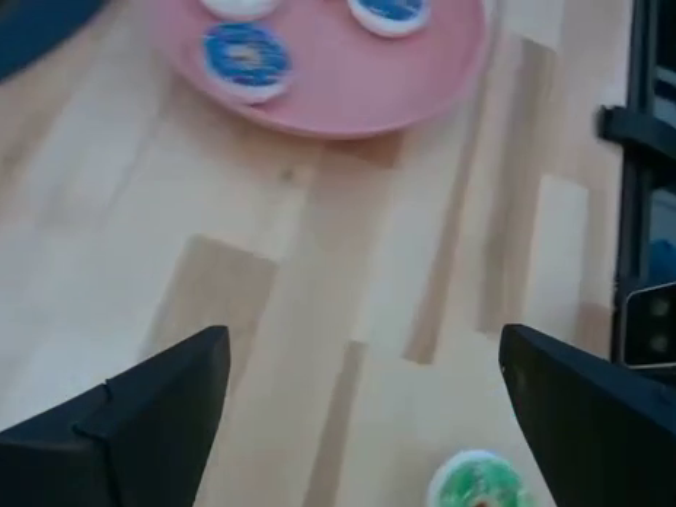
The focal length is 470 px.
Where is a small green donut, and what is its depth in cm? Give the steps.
Location: (482, 490)
Endpoints: (429, 486), (525, 486)
Span in the image = 525 − 429 = 96 px
Real span ≈ 4.2 cm
Distance = focal length × real span / span in the image = 470 × 4.2 / 96 = 20.6 cm
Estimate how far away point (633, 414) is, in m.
0.067
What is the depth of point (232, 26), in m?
0.256
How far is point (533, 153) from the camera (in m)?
0.304
